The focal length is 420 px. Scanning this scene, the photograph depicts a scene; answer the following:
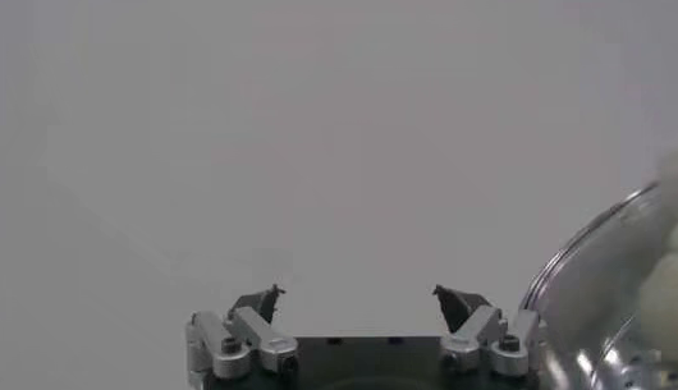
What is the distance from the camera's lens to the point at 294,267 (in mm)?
454

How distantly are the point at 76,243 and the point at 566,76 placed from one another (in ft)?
1.85

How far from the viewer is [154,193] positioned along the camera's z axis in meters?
0.45

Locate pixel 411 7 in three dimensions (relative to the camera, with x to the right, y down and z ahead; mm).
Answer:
(77, -201, 450)

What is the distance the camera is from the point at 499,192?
1.490 ft

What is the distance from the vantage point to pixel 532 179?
0.46 m

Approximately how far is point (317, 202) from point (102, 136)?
0.805 ft

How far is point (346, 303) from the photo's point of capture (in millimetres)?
454

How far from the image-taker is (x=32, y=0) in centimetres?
45.5

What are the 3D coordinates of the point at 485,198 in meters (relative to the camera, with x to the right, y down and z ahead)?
(0.158, 0.004, 0.454)

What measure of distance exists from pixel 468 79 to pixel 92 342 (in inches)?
19.80

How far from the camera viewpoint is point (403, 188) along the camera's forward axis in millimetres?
452

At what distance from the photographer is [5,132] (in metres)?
0.46

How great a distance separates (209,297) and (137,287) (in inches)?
3.27

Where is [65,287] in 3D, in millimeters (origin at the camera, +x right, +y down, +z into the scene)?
(-303, 102, 460)

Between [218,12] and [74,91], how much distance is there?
0.18 m

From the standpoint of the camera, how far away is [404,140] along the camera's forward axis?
1.481ft

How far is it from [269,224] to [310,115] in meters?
0.12
